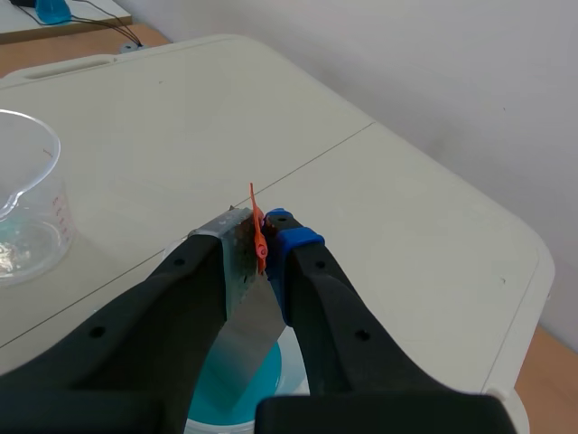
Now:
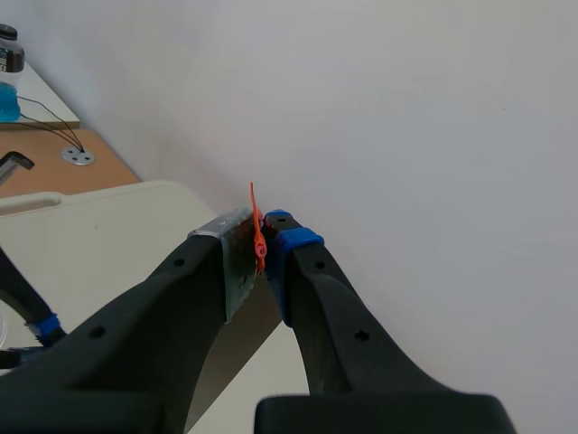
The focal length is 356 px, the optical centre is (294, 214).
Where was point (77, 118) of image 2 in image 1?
[128, 13]
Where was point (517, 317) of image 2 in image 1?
out of view
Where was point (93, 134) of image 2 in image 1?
[148, 27]
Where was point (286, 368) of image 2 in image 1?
[412, 219]
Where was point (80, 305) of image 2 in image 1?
[156, 159]
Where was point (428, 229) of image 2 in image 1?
out of view
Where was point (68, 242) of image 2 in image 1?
[131, 99]
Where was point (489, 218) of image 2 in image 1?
out of view
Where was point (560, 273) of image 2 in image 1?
out of view
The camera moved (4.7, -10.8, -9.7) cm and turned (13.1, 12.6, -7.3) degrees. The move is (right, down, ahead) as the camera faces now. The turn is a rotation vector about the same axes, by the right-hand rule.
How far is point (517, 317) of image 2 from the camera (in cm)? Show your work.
In image 1: out of view, so can't triangulate
Depth ~ 57.5 cm
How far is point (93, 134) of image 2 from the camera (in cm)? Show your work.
In image 1: (148, 27)
Lens distortion: small
Corrected for the turn = (148, 27) rotated by (-13.1, -12.6, 7.3) degrees = (88, 85)
Disparity in y = 85 - 134 = -49 px
Pixels from centre = 85 - 214 = -129 px
Depth = (focal length * move down - pixels from centre * move ahead) / disparity = (356 * (-10.8) - (-129) * (-9.7)) / (-49) = (-3844.8 - 1251.3) / (-49) = -5096.1 / (-49) = 104.0 cm
